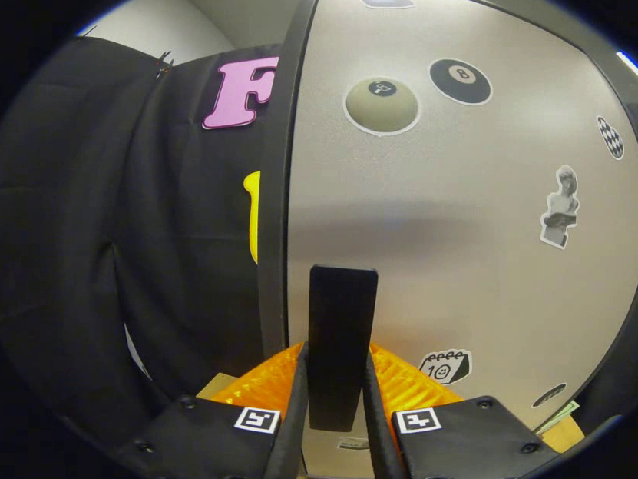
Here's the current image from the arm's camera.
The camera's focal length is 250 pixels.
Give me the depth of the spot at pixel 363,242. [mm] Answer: 133 mm
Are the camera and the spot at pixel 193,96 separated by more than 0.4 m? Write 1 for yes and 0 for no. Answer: 1
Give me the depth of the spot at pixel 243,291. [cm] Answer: 71.9 cm
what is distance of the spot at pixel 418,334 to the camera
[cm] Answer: 13.3 cm
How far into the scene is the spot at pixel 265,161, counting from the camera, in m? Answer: 0.137 m
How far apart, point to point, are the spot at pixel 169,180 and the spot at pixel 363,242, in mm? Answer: 803 mm
